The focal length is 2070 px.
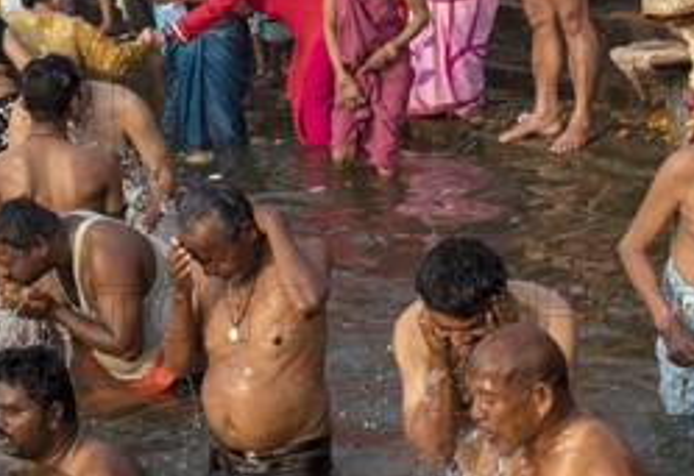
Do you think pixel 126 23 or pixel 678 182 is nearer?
pixel 678 182

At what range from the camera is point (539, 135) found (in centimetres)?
1041

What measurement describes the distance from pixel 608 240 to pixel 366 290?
1.09 m

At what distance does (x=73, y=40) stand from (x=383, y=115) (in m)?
1.57

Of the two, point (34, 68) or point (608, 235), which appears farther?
point (608, 235)

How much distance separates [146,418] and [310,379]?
1262mm

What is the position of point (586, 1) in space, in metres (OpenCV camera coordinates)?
(1.15, -1.14, 10.06)

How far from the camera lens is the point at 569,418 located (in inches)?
184

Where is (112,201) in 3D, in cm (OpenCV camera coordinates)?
(-85, -13, 748)

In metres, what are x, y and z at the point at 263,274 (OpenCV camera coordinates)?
(-0.24, 0.10, 5.98)

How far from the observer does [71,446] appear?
6.36 m

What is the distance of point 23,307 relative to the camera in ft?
21.0

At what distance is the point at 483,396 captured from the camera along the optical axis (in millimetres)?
4567

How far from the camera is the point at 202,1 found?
1081 centimetres

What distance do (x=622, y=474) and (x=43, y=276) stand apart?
8.66 ft

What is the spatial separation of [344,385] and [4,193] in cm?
141

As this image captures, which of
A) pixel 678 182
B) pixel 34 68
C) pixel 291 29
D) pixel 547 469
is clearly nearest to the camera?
pixel 547 469

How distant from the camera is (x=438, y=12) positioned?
10.7m

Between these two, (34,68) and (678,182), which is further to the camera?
(34,68)

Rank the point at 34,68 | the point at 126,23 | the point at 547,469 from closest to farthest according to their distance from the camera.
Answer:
the point at 547,469
the point at 34,68
the point at 126,23

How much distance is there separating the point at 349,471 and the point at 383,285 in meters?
2.04

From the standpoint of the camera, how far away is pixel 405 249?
906cm

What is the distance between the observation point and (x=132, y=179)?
9.46m
